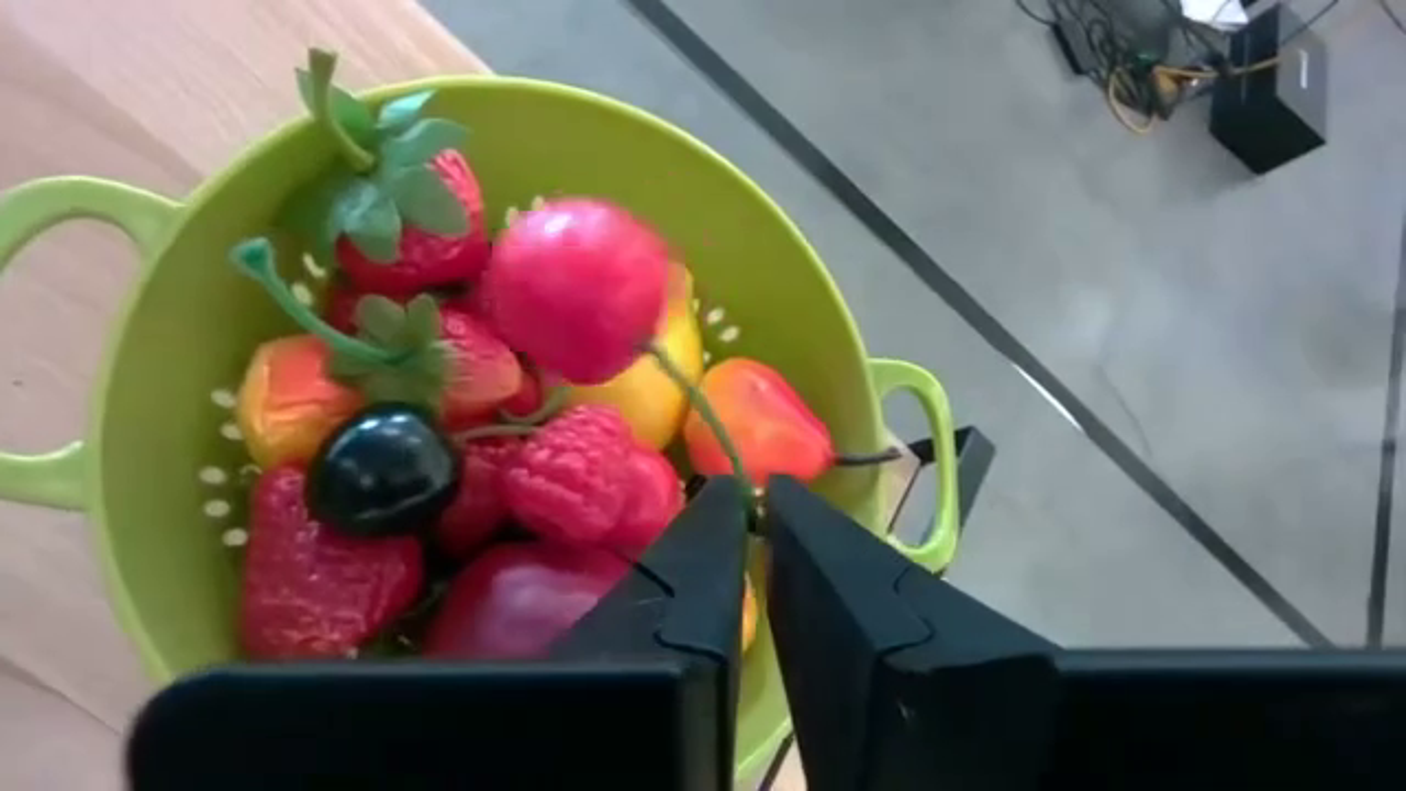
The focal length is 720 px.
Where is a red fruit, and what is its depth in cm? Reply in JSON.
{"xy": [330, 583], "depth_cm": 12.2}
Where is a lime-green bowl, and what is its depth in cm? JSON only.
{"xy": [563, 141], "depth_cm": 16.3}
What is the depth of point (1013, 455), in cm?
172.1
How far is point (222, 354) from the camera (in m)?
0.136
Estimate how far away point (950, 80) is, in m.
1.999
